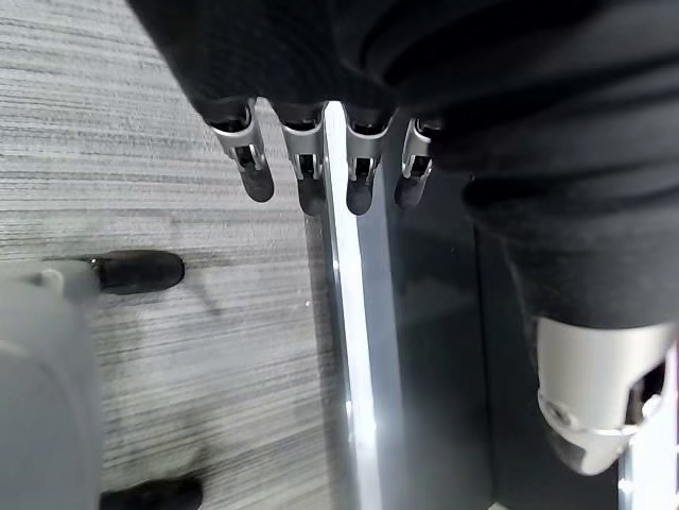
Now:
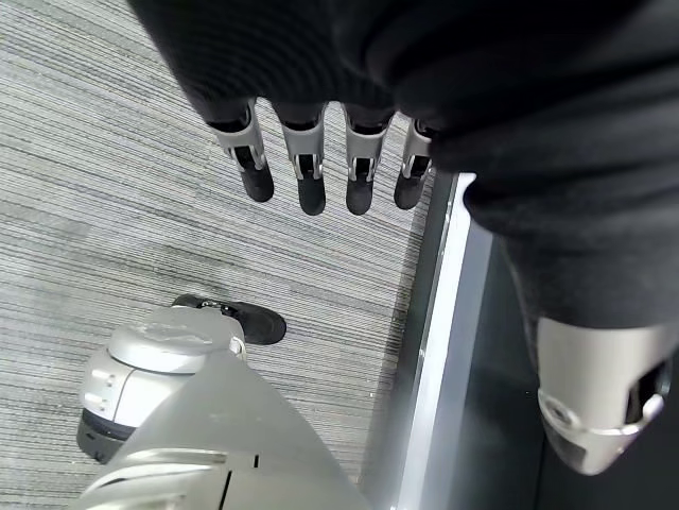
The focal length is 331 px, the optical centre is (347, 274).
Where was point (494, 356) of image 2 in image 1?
[409, 222]
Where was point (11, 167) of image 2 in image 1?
out of view
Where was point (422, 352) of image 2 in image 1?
[333, 240]
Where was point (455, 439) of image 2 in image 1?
[390, 312]
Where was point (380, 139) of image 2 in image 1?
on the gripper
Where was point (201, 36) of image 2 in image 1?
on the gripper
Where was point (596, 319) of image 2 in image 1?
on the gripper
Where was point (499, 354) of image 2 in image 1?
[413, 219]
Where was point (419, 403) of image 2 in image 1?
[343, 290]
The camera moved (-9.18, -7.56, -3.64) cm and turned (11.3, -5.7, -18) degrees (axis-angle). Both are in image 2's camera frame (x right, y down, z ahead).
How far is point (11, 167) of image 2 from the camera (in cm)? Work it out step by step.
Same point in image 1: out of view, so can't triangulate
Depth ~ 43.4 cm
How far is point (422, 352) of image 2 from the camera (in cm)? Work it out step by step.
Same point in image 1: (333, 240)
Lens distortion: small
Without the rotation = (333, 240) rotated by (-11.3, 5.7, 18) degrees = (367, 307)
Disparity in x = 367 - 422 = -55 px
Pixels from centre = 367 - 347 = 20 px
Depth = (focal length * move right - pixels from centre * move ahead) / disparity = (331 * (-9.18) - 20 * (-3.64)) / (-55) = (-3038.58 - (-72.8)) / (-55) = -2965.78 / (-55) = 53.9 cm
